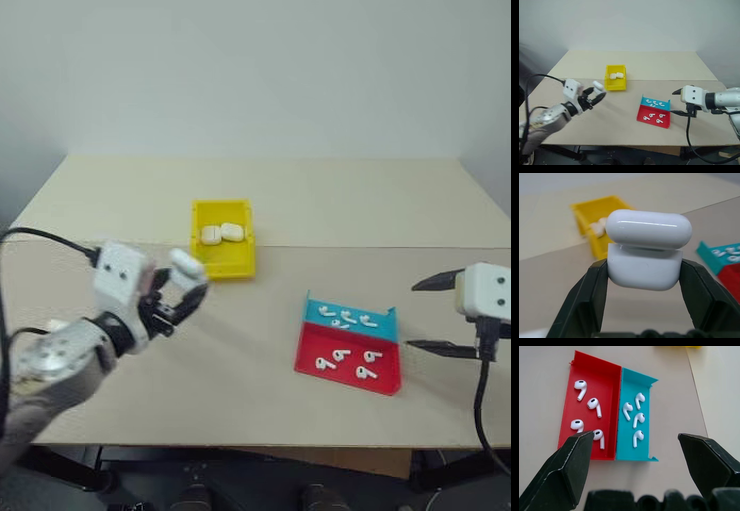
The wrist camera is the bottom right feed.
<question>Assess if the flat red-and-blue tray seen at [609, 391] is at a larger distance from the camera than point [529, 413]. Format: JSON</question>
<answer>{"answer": true}</answer>
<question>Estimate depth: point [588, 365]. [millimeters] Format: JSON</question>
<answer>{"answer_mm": 214}</answer>
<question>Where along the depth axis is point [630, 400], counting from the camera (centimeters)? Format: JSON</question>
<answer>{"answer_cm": 24.9}</answer>
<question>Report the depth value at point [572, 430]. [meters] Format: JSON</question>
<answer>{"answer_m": 0.197}</answer>
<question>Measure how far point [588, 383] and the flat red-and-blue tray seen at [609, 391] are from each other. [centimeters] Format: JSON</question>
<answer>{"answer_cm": 3.6}</answer>
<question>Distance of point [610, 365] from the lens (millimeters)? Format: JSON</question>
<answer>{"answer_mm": 215}</answer>
